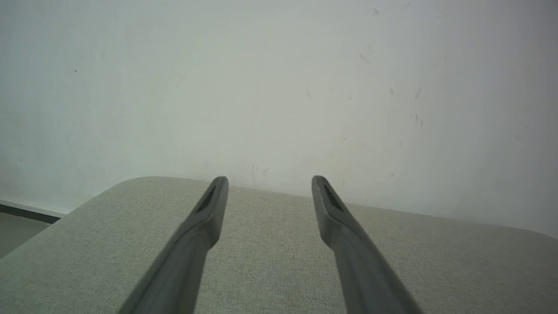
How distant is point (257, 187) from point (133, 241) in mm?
390

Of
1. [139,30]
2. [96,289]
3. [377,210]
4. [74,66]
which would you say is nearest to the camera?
[96,289]

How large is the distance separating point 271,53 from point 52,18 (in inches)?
24.14

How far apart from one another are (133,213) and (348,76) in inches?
21.38

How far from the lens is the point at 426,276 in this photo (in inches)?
11.75

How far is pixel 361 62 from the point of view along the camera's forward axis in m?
0.504

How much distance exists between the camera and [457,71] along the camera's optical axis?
0.488 meters

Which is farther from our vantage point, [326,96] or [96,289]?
[326,96]

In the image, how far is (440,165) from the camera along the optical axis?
0.575 m

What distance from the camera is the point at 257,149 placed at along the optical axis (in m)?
0.619

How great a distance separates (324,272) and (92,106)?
779mm

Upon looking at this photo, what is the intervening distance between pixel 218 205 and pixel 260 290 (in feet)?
0.700

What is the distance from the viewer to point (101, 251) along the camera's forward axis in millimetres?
289

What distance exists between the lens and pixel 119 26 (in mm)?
529

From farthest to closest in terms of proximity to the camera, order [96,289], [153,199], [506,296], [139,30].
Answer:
[139,30], [153,199], [506,296], [96,289]

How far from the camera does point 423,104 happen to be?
0.522 metres

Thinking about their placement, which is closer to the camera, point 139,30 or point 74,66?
point 139,30

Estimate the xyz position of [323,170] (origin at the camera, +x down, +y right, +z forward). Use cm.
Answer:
(1.0, 13.0, 61.9)

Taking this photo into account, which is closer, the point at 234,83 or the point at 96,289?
the point at 96,289

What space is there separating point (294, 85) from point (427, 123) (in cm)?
35.6

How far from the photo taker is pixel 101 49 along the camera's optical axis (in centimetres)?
55.6

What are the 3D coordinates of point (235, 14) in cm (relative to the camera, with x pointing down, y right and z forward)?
(-35.8, -10.1, 49.4)

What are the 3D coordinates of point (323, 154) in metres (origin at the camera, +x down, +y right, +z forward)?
(-0.036, 0.125, 0.602)
